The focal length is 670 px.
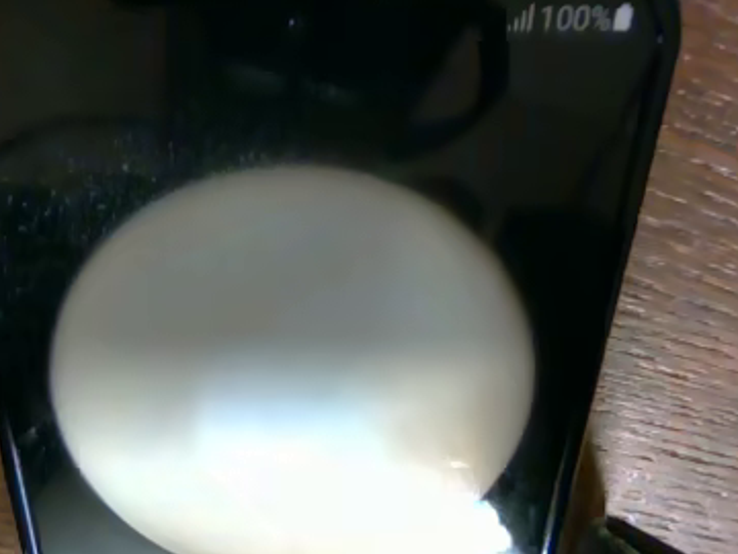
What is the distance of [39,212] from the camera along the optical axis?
68 mm

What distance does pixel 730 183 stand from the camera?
3.40 inches

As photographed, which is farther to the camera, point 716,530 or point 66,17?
point 716,530

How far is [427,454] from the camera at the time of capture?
8.4cm

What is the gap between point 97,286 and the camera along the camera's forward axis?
0.072 m

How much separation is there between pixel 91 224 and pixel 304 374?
0.029 metres

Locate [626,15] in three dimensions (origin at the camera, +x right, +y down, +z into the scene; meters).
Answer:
(0.025, -0.025, 0.070)

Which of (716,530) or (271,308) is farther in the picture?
(716,530)

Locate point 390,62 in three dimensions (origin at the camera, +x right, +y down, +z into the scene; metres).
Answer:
(0.002, -0.021, 0.068)

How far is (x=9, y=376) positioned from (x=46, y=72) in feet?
0.118

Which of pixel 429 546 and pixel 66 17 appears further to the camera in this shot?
pixel 429 546

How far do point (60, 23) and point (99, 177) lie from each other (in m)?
0.015

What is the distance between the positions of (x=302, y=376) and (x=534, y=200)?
3.2 centimetres

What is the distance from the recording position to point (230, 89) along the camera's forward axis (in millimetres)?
67

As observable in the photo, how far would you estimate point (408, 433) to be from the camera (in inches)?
3.24

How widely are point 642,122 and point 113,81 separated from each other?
0.055m

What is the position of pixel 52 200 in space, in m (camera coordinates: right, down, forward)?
(-0.034, -0.008, 0.068)

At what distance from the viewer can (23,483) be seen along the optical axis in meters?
0.081

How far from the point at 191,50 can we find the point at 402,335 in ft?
0.125

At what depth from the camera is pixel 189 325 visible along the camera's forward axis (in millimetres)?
74

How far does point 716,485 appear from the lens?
0.104 metres
